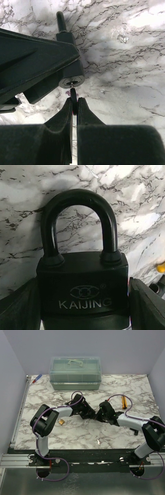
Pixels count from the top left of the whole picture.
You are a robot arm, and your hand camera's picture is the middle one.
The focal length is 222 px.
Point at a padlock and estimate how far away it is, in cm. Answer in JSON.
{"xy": [82, 278], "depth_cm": 12.0}
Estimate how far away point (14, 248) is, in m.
0.119
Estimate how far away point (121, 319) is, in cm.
13.6
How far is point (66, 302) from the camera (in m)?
0.128
